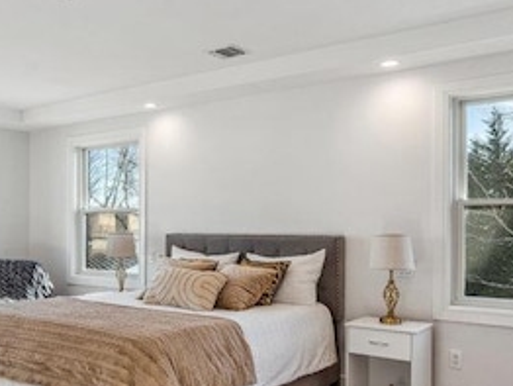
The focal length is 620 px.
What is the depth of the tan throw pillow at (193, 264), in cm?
456.2
